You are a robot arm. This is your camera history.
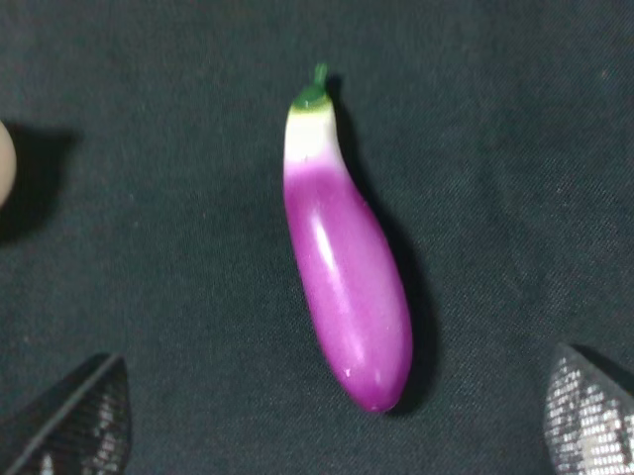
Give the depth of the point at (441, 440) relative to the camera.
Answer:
about 318 millimetres
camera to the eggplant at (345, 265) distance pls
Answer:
about 297 millimetres
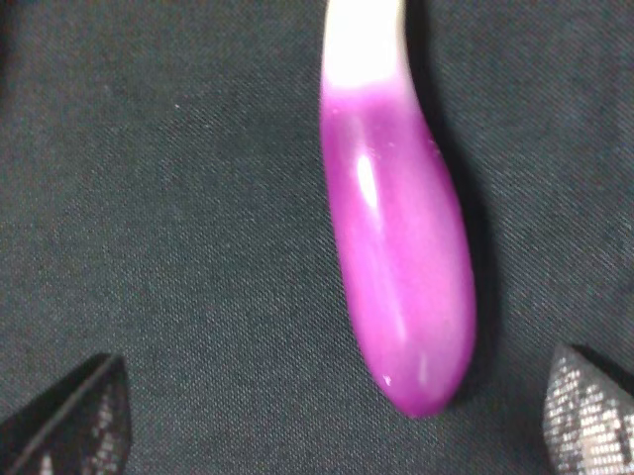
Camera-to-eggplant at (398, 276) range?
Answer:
about 219 millimetres
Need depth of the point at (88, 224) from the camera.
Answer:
about 274 millimetres
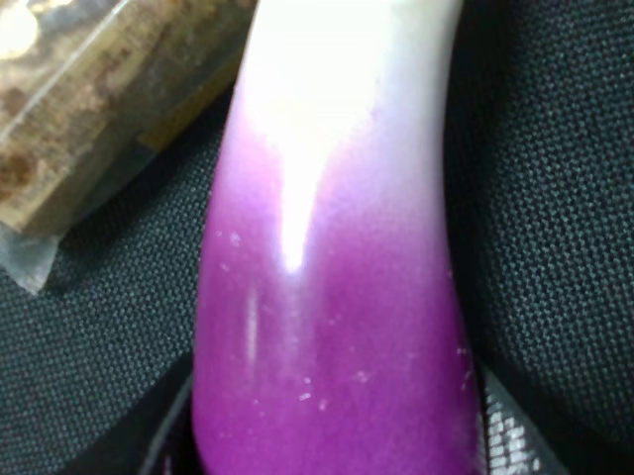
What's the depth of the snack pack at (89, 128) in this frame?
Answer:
about 119 millimetres
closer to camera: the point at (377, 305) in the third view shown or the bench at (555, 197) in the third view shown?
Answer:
the point at (377, 305) in the third view shown
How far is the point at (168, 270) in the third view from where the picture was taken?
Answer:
about 143 millimetres
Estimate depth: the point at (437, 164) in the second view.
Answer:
about 225 millimetres
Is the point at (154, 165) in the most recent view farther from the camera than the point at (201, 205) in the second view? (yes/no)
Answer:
no
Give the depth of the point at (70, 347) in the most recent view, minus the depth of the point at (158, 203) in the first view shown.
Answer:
-215 millimetres
